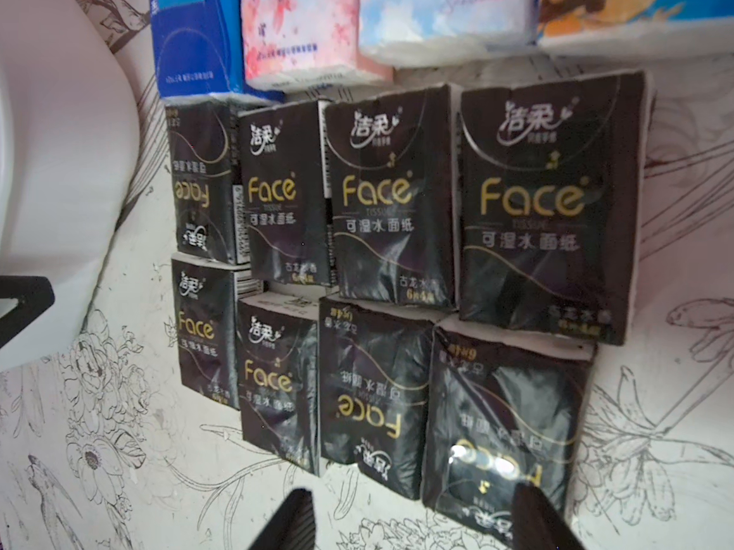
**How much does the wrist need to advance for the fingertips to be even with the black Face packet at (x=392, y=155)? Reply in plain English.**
Along where the gripper points, the separation between its tips and the black Face packet at (x=392, y=155) is 7.0 cm.

